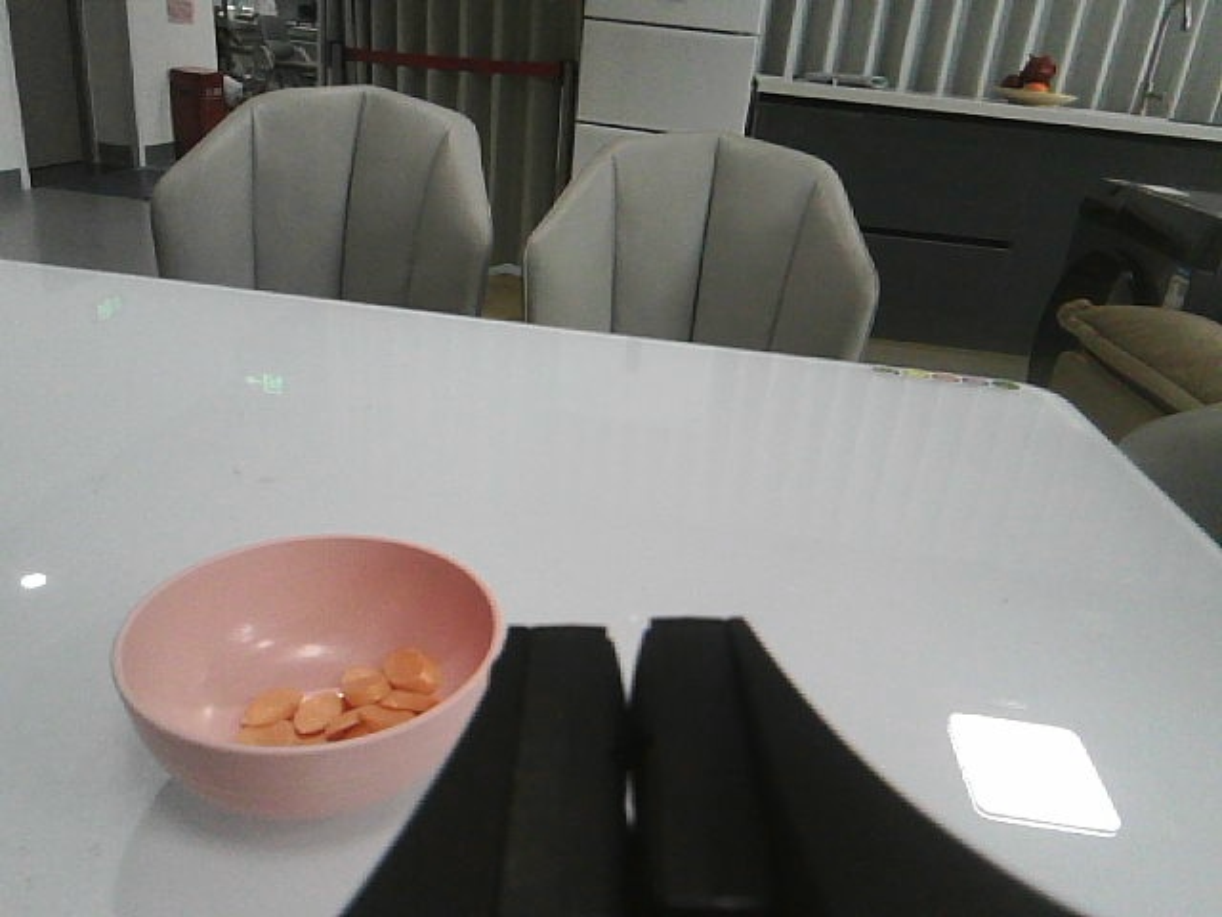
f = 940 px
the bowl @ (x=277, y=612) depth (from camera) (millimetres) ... 402
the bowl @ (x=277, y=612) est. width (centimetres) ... 13
